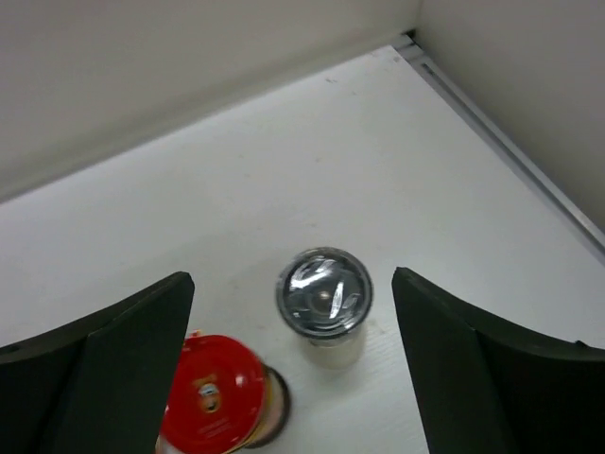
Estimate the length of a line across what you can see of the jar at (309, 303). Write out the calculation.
Actual span ≈ 5.8 cm
Endpoints: (276, 297), (367, 314)
Span in pixels = √((367 − 276)² + (314 − 297)²) = 93 px
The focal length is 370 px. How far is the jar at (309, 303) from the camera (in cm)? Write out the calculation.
Distance = focal length × actual span / span in pixels = 370 × 5.8 / 93 = 23.1 cm
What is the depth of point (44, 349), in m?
0.074
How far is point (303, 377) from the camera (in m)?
0.337
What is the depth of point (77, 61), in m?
0.412
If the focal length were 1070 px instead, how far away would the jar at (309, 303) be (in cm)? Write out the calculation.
Distance = focal length × actual span / span in pixels = 1070 × 5.8 / 93 = 66.7 cm
